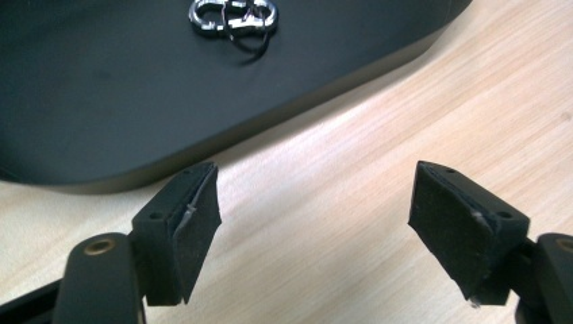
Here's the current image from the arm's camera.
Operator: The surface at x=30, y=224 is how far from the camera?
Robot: Looks like 13.2cm.
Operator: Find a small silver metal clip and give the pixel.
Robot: x=233, y=16
